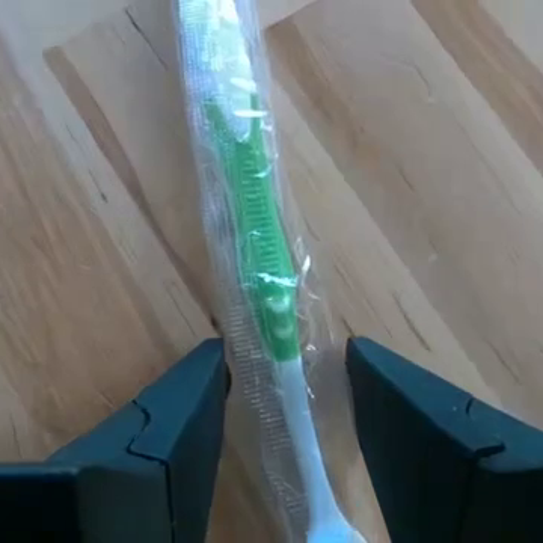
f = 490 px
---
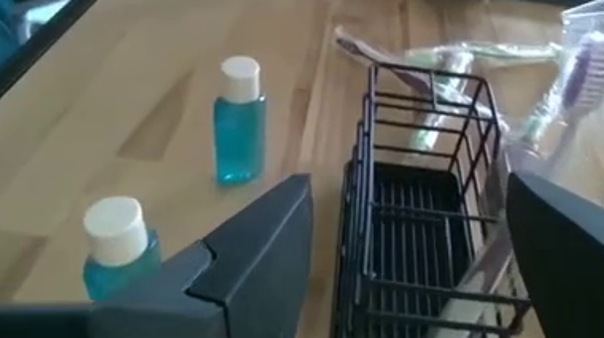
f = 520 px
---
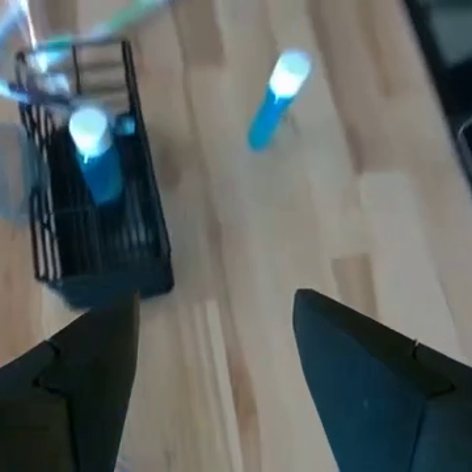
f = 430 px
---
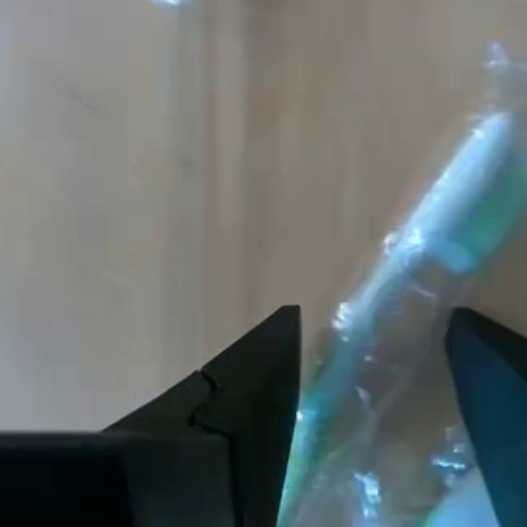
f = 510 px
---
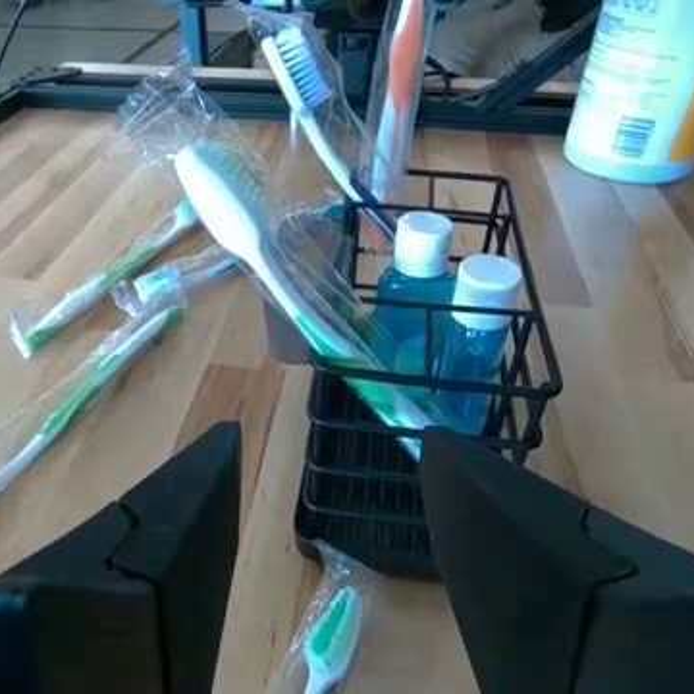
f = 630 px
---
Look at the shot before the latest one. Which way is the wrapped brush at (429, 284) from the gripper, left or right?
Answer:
Right, that's it.
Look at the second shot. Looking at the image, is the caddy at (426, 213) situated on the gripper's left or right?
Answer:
Right, no doubt.
